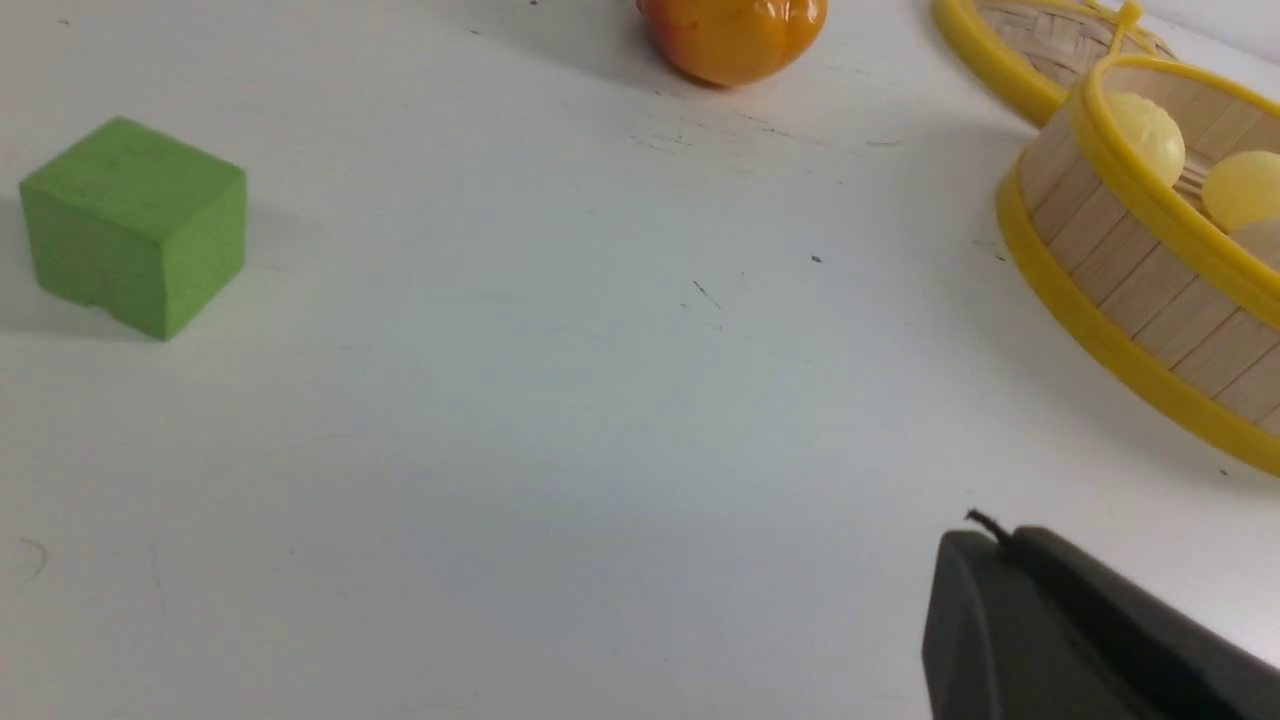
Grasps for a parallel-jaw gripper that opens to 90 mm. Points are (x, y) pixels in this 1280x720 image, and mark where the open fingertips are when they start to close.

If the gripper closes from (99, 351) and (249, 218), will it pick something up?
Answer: Yes

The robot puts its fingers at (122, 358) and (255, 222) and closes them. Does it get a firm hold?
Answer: Yes

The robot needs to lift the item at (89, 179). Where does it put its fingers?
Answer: [[3, 244], [272, 273]]

